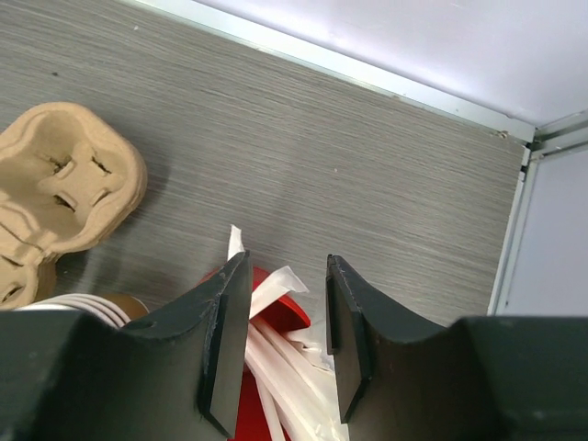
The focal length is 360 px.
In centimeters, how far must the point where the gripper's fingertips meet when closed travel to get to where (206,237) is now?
21.9

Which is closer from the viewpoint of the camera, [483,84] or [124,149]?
[124,149]

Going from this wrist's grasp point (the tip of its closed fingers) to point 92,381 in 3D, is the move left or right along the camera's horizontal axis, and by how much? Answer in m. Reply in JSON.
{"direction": "left", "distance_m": 0.019}

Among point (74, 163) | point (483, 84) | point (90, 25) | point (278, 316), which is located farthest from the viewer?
point (483, 84)

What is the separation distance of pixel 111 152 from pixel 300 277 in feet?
0.665

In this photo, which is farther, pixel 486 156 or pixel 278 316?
pixel 486 156

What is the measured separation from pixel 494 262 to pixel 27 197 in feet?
1.486

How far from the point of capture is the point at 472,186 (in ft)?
1.298

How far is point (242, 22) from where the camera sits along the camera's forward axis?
0.379 meters

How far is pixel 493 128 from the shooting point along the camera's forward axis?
425 millimetres

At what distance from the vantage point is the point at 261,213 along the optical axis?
360 mm

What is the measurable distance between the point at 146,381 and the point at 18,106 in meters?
0.392

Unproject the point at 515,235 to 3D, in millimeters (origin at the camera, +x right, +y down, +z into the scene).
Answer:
(263, 19, 426)

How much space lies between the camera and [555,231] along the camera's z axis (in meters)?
0.394

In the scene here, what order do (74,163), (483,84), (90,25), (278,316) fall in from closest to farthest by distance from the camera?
(278,316), (74,163), (90,25), (483,84)

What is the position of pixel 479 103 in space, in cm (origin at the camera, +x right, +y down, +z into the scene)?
(21.7, -13.8, 42.1)

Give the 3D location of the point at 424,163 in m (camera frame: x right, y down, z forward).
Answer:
(0.140, -0.062, 0.389)

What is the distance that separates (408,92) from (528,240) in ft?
0.742

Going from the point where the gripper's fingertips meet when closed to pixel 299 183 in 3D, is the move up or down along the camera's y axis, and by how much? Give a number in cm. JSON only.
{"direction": "up", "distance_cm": 5.5}

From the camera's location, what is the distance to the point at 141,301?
13.33 inches

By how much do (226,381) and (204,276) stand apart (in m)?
0.266

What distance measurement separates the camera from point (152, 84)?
13.90 inches

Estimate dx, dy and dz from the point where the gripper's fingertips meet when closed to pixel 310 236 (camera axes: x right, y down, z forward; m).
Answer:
(0.019, -0.001, 0.217)

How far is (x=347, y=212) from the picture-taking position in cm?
37.3

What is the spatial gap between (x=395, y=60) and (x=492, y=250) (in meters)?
0.234

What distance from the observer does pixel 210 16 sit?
14.76 inches

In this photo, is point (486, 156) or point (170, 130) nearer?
point (170, 130)
